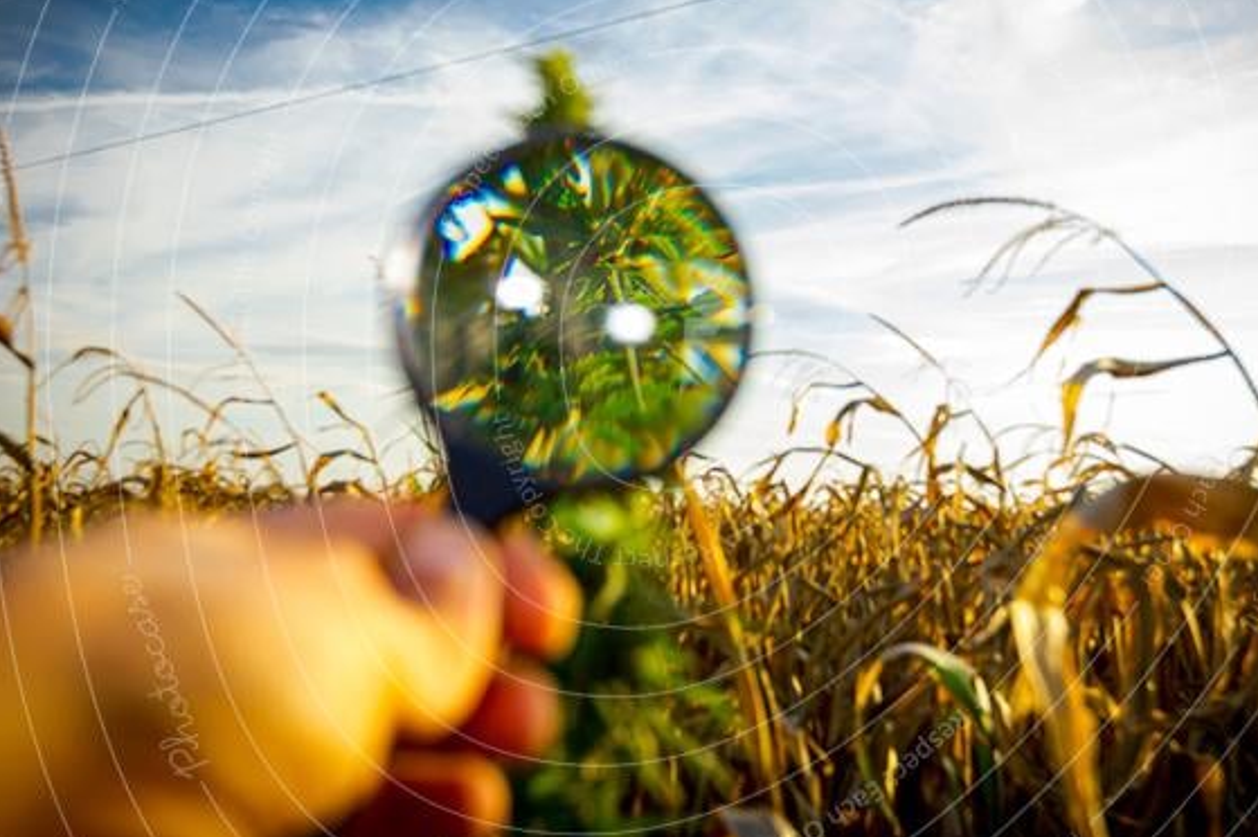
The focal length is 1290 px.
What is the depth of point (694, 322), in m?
0.298
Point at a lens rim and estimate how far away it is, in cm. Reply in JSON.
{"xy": [412, 275], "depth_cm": 27.3}
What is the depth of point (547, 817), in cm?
23.3
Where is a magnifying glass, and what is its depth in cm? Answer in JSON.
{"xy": [568, 318], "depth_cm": 30.2}
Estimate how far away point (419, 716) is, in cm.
23.0
